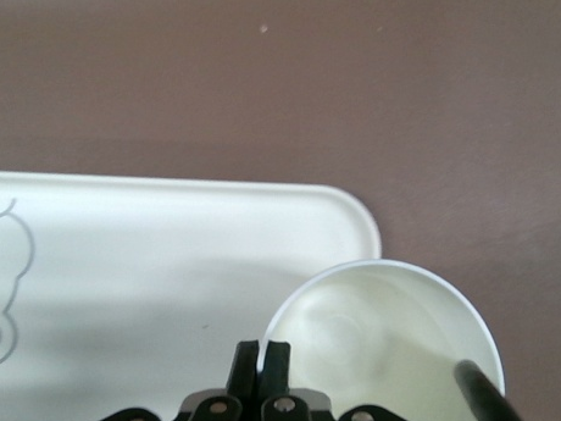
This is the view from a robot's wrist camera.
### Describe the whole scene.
A pale tray with a grey line drawing at its left edge lies on a plain brown surface. A white, round, open-topped container overlaps the tray's right-hand side. Black gripper parts with metal screws reach in from the bottom of the picture.

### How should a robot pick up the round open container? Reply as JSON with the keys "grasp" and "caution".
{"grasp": "Pinch the rim with one finger inside and one outside, then lift straight up", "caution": "Grip gently so the wall doesn't bend, and avoid dragging the tray next to it"}

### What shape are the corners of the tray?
Rounded

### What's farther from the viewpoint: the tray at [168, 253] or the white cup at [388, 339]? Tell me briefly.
It's the tray.

